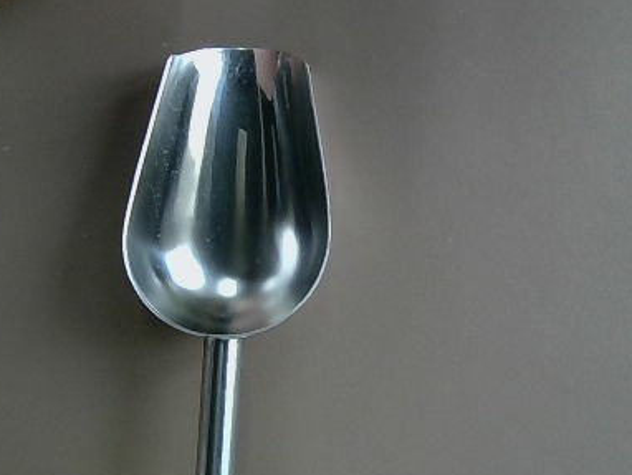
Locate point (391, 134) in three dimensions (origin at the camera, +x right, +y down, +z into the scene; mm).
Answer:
(38, -52, 392)

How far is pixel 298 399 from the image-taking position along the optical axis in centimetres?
39.5

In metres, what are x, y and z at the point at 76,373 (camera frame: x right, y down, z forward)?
(-0.127, 0.072, 0.404)

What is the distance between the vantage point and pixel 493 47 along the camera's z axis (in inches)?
15.31

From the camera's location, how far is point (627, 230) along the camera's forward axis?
1.259 feet

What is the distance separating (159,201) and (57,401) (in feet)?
0.417

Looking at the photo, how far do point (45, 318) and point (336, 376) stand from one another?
157mm

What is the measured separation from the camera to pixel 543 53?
0.387m

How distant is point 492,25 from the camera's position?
389mm

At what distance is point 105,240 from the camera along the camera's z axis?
40.3cm

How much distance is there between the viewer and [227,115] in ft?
1.263

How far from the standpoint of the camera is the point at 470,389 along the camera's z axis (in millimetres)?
389

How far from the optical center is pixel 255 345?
39.8 cm

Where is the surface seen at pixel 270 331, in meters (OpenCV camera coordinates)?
(-0.024, 0.049, 0.397)

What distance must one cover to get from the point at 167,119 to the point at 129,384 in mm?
140

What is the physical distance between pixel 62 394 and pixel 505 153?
0.864 feet

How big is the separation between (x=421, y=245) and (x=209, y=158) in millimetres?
115

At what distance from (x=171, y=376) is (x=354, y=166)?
5.74 inches
